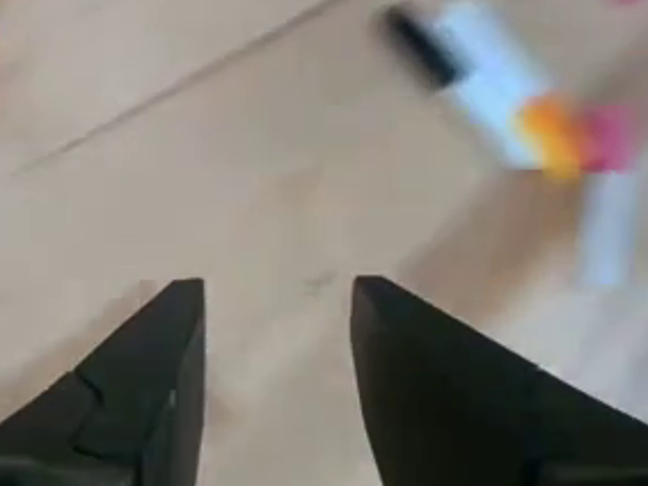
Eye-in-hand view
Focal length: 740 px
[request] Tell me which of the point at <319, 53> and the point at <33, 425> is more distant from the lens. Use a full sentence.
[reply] Ranking the point at <319, 53> and the point at <33, 425> by depth, the farther comes out as the point at <319, 53>.
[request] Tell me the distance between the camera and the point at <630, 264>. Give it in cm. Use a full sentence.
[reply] The estimated depth of the point at <630, 264> from the camera is 35.3 cm.
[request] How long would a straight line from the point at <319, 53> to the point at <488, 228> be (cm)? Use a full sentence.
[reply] The distance from the point at <319, 53> to the point at <488, 228> is 9.6 cm.
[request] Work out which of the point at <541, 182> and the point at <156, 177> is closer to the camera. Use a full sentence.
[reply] When the point at <541, 182> and the point at <156, 177> are compared by distance to the camera, the closer is the point at <156, 177>.
